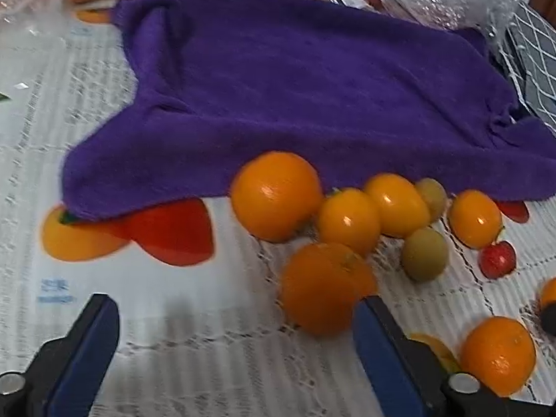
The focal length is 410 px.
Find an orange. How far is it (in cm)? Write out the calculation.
Location: (326, 278)
Edge pixels: (294, 323), (352, 250)
Apparent size = √((352 - 294)² + (323 - 250)²) = 93 px
Actual size ≈ 3.9 cm
Distance from the camera = focal length × actual size / apparent size = 410 × 3.9 / 93 = 17.2 cm
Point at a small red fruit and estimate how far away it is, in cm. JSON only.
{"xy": [500, 257], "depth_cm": 20.0}
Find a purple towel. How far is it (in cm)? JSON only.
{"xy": [241, 74], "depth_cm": 29.3}
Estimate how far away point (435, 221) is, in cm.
22.4
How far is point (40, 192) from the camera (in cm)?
19.5
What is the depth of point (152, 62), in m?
0.230
